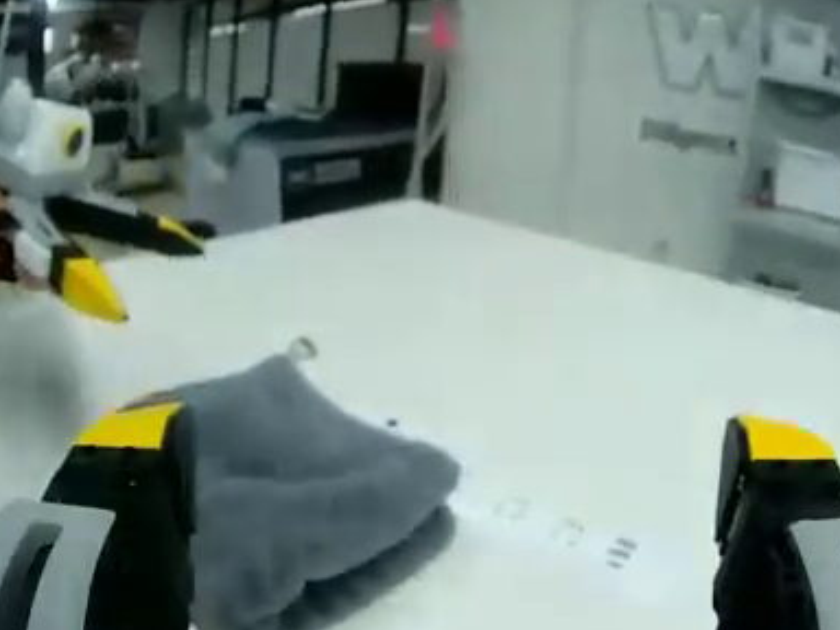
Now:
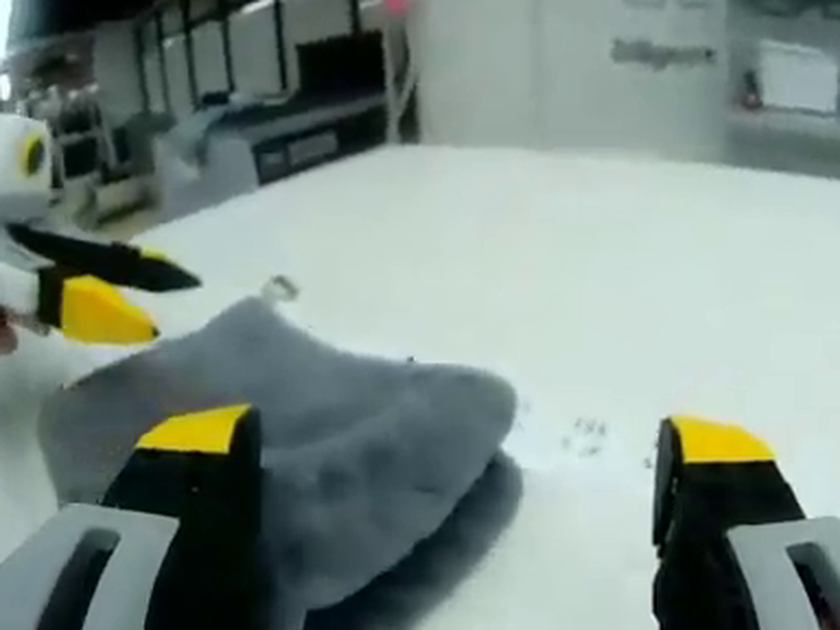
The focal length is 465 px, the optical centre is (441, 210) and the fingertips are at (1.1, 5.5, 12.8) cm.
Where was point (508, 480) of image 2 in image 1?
[444, 541]
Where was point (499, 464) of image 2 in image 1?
[438, 526]
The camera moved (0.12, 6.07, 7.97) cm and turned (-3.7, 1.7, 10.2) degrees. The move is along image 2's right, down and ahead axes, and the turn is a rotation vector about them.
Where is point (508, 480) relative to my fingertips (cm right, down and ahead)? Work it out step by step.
In image 1: (444, 541)
Lens distortion: too large to triangulate
Depth ≈ 17.9 cm
Right of the camera ≈ 3.0 cm
Down from the camera ≈ 11.9 cm
From the fingertips = (right, down, depth) − fingertips = (3.0, 11.9, 17.9) − (1.1, 5.5, 12.8) = (1.9, 6.4, 5.1) cm
Between the fingers? no
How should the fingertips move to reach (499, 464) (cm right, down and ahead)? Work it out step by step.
In image 1: (438, 526)
Lens distortion: too large to triangulate
Depth ≈ 18.8 cm
Right of the camera ≈ 2.7 cm
Down from the camera ≈ 11.6 cm
From the fingertips = (right, down, depth) − fingertips = (2.7, 11.6, 18.8) − (1.1, 5.5, 12.8) = (1.6, 6.1, 6.0) cm
Between the fingers? no
